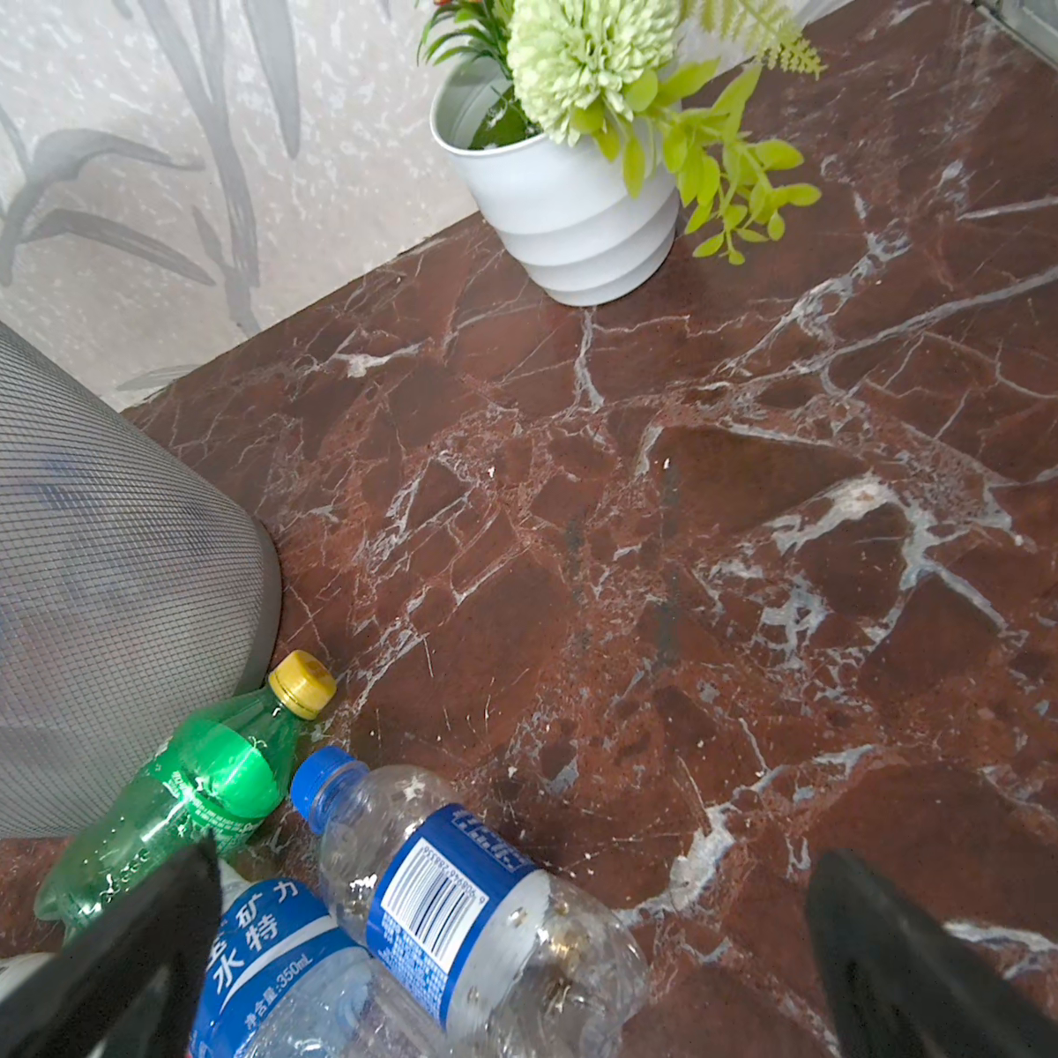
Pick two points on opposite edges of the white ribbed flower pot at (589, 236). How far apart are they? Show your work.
True size ≈ 14.6 cm
Edges: (431, 124), (659, 264)
Size in the image = sqrt((659 - 431)^2 + (264 - 124)^2) = 268 px
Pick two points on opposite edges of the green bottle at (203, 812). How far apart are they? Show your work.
True size ≈ 5.7 cm
Edges: (149, 762), (241, 847)
Size in the image = sqrt((241 - 149)^2 + (847 - 762)^2) = 125 px
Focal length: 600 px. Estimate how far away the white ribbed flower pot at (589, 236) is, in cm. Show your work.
Distance = focal length * true size / size in the image = 600 * 14.6 / 268 = 32.7 cm
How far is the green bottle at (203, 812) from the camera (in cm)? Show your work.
Distance = focal length * true size / size in the image = 600 * 5.7 / 125 = 27.4 cm
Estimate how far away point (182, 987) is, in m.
0.084
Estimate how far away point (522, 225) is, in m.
0.317
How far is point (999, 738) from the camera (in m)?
0.204
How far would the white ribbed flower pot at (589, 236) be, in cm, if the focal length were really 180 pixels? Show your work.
Distance = focal length * true size / size in the image = 180 * 14.6 / 268 = 9.8 cm
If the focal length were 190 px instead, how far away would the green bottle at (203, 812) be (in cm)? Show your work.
Distance = focal length * true size / size in the image = 190 * 5.7 / 125 = 8.7 cm
